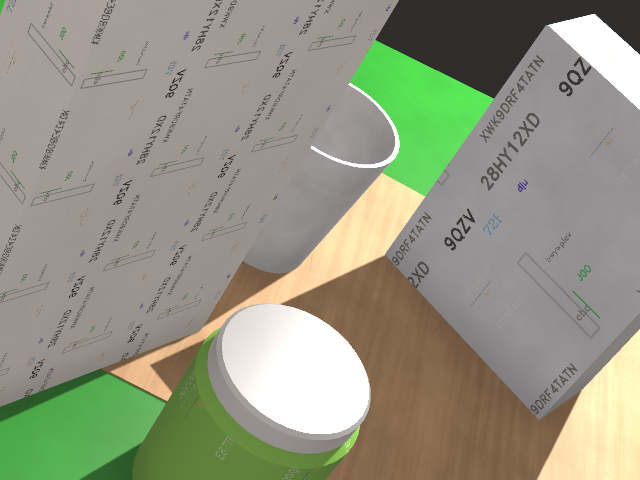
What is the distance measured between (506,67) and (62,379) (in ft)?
2.638

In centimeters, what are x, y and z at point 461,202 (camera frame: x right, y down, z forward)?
(9.5, -2.5, 81.2)

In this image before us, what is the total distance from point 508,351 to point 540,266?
69 millimetres

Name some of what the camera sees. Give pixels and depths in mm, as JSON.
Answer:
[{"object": "jar", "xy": [260, 403], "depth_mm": 556}]

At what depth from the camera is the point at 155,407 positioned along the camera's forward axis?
0.678 m

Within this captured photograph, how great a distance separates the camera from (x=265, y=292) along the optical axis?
783 mm

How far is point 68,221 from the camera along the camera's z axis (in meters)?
0.533

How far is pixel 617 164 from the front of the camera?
2.401 ft

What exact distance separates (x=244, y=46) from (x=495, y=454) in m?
0.366

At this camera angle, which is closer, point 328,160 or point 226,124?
point 226,124

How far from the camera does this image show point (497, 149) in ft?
2.571

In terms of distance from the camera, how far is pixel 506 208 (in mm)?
790

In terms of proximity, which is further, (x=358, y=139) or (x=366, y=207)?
(x=366, y=207)

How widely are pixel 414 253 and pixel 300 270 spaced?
0.286 ft

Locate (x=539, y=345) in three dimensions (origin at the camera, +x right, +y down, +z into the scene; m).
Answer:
(0.145, 0.070, 0.801)

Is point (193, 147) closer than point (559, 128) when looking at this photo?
Yes

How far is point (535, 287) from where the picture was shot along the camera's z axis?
0.791 metres

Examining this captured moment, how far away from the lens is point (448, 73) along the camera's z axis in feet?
4.413
